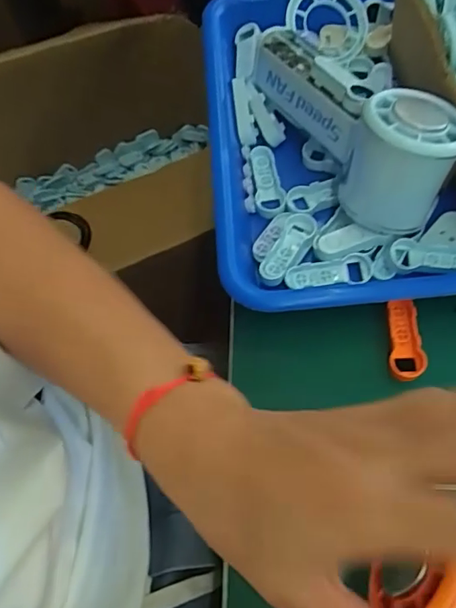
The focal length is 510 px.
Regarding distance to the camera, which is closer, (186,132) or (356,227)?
(356,227)

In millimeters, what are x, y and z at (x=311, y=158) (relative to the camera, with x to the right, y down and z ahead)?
(56, -94, 339)

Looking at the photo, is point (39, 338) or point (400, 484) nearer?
point (400, 484)

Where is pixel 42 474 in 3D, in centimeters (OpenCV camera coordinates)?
(-8.8, 8.2, 24.3)

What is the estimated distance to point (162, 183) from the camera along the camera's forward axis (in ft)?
2.313

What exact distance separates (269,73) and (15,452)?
0.878 ft

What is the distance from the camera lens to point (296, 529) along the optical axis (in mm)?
158

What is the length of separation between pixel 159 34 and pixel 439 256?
576 mm

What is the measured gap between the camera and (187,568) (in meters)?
0.299

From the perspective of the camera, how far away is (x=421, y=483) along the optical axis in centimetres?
14.6

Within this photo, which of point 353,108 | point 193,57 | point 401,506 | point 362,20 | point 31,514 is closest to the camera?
point 401,506

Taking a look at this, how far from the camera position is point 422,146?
0.249m

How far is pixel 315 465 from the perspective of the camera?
163 millimetres

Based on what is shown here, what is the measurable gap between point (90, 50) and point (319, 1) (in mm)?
433

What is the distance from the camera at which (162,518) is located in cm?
31.5

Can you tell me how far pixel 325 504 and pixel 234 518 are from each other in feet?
0.120

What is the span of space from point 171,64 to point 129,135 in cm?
17.0

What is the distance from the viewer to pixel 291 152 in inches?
13.65

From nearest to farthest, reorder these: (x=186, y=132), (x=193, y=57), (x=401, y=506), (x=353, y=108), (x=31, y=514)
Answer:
(x=401, y=506)
(x=31, y=514)
(x=353, y=108)
(x=193, y=57)
(x=186, y=132)

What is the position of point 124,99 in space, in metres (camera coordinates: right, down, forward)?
(-0.146, -0.291, 0.780)

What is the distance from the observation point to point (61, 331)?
0.246m

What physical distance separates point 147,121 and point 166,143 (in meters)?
0.058
